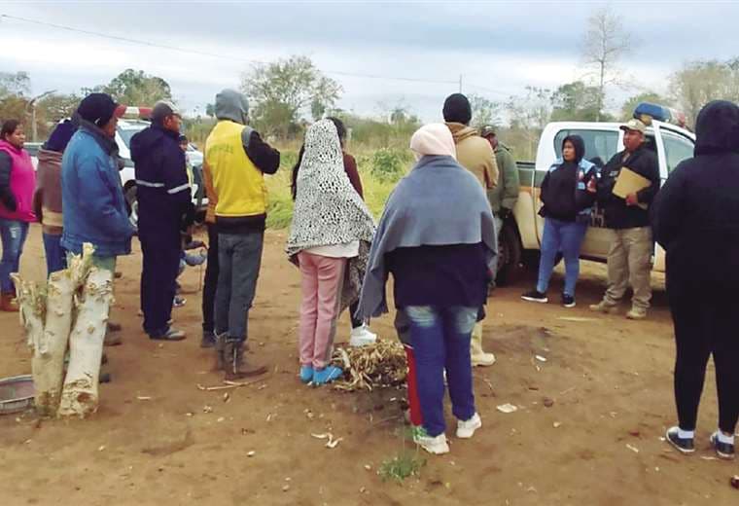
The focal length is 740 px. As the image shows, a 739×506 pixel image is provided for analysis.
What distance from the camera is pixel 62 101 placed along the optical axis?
31484 mm

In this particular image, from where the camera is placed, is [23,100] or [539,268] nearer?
[539,268]

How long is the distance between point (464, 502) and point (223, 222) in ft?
8.43

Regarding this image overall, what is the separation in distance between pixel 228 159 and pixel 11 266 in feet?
11.2

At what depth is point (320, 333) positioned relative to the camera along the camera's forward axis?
199 inches

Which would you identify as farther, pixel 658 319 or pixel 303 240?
pixel 658 319

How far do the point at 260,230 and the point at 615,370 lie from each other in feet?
9.52

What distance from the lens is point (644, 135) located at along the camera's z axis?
726 centimetres

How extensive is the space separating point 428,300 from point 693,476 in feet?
5.62

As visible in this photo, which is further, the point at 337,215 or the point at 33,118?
the point at 33,118

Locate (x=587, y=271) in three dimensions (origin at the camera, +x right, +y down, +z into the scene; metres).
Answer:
(2.90, 0.24, 9.81)

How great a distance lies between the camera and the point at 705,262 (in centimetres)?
403

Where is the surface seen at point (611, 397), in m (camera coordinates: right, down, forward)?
(1.67, 1.00, 5.10)

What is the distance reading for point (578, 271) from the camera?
309 inches

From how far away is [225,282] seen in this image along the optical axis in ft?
17.6

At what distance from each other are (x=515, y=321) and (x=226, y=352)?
2971 millimetres

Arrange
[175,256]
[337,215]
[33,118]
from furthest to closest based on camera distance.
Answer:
[33,118], [175,256], [337,215]

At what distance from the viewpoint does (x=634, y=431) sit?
454 cm

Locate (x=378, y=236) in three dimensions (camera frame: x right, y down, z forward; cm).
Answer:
(5, -9, 418)

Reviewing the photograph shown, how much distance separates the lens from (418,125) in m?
31.2

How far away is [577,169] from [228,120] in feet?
12.5

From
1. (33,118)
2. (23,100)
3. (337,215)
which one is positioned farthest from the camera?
(23,100)

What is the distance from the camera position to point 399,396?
4977 mm
